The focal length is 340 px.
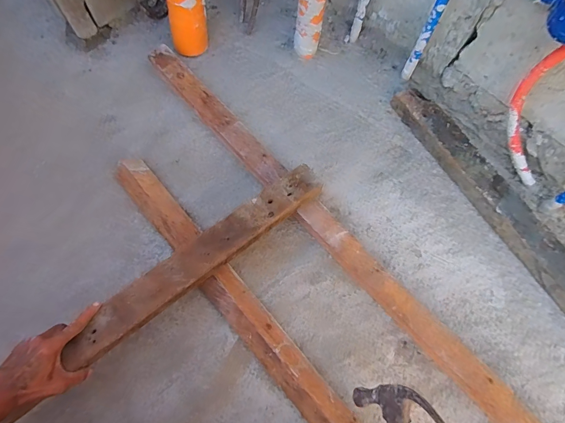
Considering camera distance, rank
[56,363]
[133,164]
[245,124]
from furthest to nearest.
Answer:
[245,124] > [133,164] > [56,363]

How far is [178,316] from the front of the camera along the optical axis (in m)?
0.632

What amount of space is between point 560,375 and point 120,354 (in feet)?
2.584

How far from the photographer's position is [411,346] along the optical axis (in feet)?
2.058

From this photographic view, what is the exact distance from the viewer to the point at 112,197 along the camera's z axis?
71.1 centimetres

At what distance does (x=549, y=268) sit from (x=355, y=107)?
1.670ft

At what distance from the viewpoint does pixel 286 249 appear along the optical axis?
689 millimetres

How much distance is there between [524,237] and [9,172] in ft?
3.574

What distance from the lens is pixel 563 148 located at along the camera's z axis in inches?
27.10

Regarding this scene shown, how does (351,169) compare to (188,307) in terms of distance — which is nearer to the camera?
(188,307)

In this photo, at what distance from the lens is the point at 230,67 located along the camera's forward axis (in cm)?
84.4

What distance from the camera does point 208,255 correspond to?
0.568 metres

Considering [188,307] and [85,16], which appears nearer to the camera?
[188,307]

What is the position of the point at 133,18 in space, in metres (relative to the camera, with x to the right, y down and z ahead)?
(-0.402, -0.519, 0.887)

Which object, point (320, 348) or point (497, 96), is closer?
point (320, 348)

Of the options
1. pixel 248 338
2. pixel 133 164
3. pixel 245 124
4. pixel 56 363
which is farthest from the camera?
pixel 245 124

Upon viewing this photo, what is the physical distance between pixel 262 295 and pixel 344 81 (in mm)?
558

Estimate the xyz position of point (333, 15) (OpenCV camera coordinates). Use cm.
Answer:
(13.2, -51.4, 88.8)

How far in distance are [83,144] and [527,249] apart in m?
0.953

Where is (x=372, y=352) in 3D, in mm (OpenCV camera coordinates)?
(163, 256, 623)

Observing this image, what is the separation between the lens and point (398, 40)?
2.622 ft

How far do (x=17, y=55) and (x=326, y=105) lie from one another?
0.797m

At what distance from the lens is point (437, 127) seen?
0.746 m
